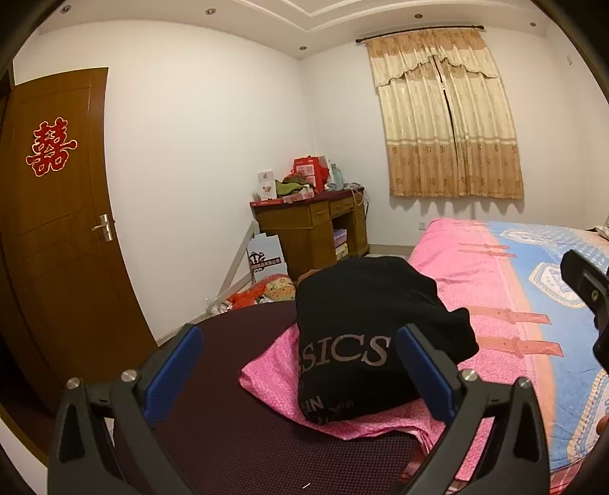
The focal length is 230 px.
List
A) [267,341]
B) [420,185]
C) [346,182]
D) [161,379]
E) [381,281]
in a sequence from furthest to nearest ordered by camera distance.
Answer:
[346,182]
[420,185]
[267,341]
[381,281]
[161,379]

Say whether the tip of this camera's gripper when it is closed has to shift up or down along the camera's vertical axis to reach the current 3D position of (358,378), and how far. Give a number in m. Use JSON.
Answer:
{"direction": "down", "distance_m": 0.086}

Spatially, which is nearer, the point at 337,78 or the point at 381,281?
the point at 381,281

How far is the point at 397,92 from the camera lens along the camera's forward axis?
175.4 cm

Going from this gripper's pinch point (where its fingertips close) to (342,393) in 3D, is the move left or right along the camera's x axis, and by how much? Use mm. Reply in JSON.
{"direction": "right", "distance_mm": 48}

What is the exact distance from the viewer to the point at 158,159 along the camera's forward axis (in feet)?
3.84

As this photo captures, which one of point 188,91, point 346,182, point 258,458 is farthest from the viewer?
point 346,182

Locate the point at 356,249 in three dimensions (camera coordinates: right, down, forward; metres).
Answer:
(0.603, -0.110, 2.288)

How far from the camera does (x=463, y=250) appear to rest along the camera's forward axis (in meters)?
0.69

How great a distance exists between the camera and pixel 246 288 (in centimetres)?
185.1

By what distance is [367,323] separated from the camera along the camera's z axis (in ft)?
0.81

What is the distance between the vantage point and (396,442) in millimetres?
183

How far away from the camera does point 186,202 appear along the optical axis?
138.4 cm

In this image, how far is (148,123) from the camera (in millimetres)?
1058

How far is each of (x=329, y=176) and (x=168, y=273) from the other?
181.4cm

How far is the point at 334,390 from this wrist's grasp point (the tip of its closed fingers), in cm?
13.7

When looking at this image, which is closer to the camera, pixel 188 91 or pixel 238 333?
pixel 238 333

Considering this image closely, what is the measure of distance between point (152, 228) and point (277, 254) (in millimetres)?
970

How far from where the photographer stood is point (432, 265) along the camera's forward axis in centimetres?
62.1

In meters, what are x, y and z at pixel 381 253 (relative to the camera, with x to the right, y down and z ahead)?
(0.933, -0.069, 2.434)

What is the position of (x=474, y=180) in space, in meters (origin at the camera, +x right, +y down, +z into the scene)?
(1.665, -0.749, 1.618)

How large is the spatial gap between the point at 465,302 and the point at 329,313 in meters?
0.33

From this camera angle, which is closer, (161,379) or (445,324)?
(161,379)

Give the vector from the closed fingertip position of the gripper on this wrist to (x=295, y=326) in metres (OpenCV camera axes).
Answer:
(-0.002, 0.098, 0.319)

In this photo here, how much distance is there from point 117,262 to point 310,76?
2771 millimetres

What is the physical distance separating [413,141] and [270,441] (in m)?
2.46

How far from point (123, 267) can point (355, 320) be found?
1.21 meters
